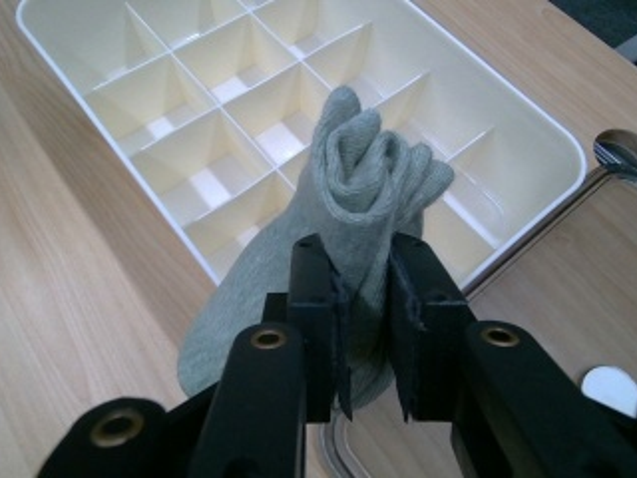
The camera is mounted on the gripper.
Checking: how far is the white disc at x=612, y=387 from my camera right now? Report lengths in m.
About 0.250 m
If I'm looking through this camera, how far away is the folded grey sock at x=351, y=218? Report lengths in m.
About 0.086 m
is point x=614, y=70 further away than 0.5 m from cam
No
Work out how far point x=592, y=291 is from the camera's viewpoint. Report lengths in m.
About 0.277 m
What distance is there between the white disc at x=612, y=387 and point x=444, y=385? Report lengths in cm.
About 23.9 cm
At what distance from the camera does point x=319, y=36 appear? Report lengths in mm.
About 352 mm
